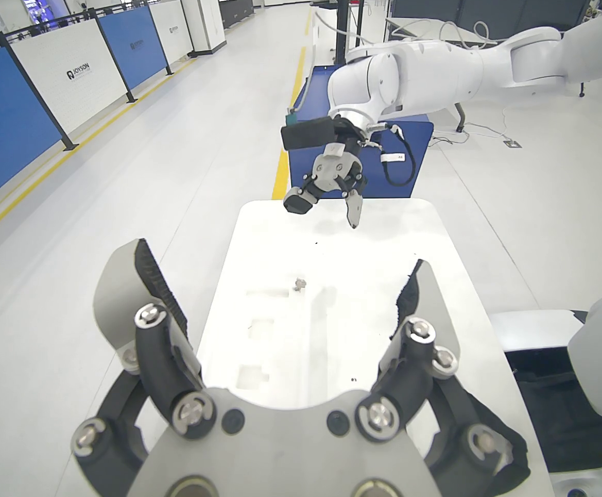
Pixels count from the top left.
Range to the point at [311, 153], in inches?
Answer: Estimated at 29 in.
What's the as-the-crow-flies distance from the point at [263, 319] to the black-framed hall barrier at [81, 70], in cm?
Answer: About 378 cm, straight-line.
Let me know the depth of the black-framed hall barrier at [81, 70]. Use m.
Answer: Around 2.45 m.
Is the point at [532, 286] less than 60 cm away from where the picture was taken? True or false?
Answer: False.
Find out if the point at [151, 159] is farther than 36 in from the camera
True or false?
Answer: True.
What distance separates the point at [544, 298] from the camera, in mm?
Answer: 1222 mm, roughly.
